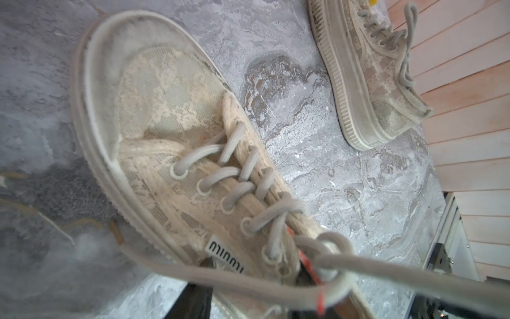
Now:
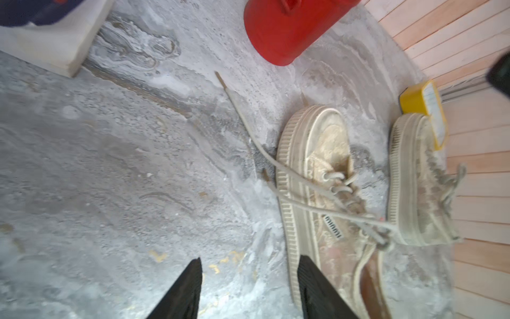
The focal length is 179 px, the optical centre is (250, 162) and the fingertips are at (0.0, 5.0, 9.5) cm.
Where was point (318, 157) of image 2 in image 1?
[145, 140]
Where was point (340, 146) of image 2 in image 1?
[198, 83]
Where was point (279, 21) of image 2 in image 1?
out of view
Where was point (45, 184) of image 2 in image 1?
out of view
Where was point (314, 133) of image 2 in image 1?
[96, 98]
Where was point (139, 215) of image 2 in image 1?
out of view
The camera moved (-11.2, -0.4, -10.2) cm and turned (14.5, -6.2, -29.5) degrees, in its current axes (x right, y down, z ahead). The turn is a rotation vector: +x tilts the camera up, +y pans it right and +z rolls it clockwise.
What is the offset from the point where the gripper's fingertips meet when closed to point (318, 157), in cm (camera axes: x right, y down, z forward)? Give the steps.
Same point in image 1: (145, 140)
Lens distortion: small
Corrected for the turn = (145, 140) rotated by (-14.5, 6.2, 29.5) degrees = (183, 143)
Parallax in x = 183 − 318 = -135 px
Pixels from centre = 183 − 250 = -67 px
Depth = (focal length × move right − pixels from centre × move ahead) / parallax = (179 × (-11.2) − (-67) × (-10.2)) / (-135) = (-2004.8 − 683.4) / (-135) = -2688.2 / (-135) = 19.9 cm
Right of the camera = (x − centre x) × depth / focal length = (318 − 250) × 19.9 / 179 = 7.6 cm
Down from the camera = (y − centre y) × depth / focal length = (157 − 162) × 19.9 / 179 = -0.6 cm
From the fingertips = (right, down, depth) − fingertips = (7.6, -0.6, 19.9) − (0.0, 5.0, 9.5) = (7.6, -5.6, 10.4) cm
Between the fingers? no
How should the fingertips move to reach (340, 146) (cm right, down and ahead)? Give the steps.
Same point in image 1: (198, 83)
Lens distortion: small
Corrected for the turn = (198, 83) rotated by (-14.5, 6.2, 29.5) degrees = (251, 123)
Parallax in x = 251 − 340 = -89 px
Pixels from centre = 251 − 250 = 1 px
Depth = (focal length × move right − pixels from centre × move ahead) / parallax = (179 × (-11.2) − 1 × (-10.2)) / (-89) = (-2004.8 − (-10.2)) / (-89) = -1994.6 / (-89) = 22.4 cm
Right of the camera = (x − centre x) × depth / focal length = (340 − 250) × 22.4 / 179 = 11.3 cm
Down from the camera = (y − centre y) × depth / focal length = (146 − 162) × 22.4 / 179 = -2.0 cm
From the fingertips = (right, down, depth) − fingertips = (11.3, -2.0, 22.4) − (0.0, 5.0, 9.5) = (11.3, -7.0, 12.9) cm
Between the fingers? no
